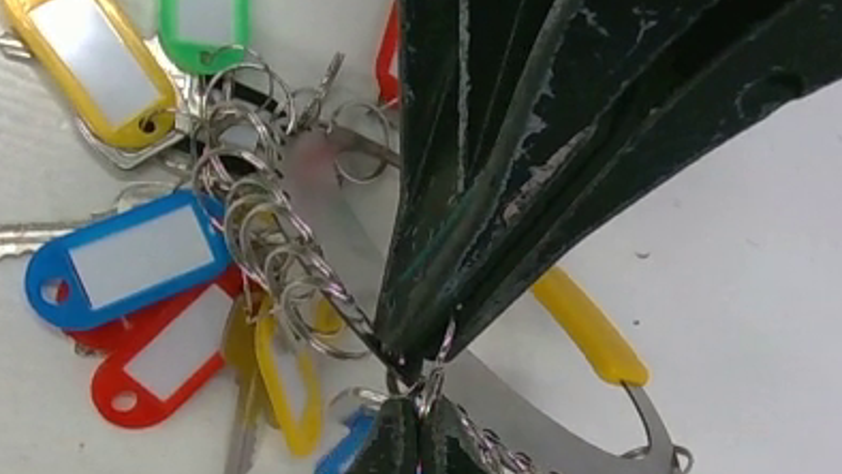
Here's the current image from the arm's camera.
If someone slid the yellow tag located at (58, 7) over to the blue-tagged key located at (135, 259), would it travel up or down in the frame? Down.
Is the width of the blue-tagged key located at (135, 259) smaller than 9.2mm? No.
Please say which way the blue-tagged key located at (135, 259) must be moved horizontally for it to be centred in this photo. Right.
